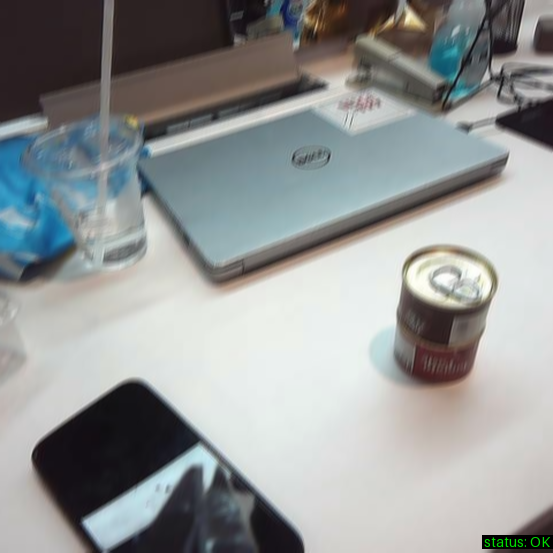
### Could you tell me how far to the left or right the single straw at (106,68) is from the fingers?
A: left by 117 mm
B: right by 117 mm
A: left by 117 mm

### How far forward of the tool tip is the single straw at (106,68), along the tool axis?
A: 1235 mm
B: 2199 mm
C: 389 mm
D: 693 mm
C: 389 mm

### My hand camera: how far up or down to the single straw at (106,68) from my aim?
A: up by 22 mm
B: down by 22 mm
A: up by 22 mm

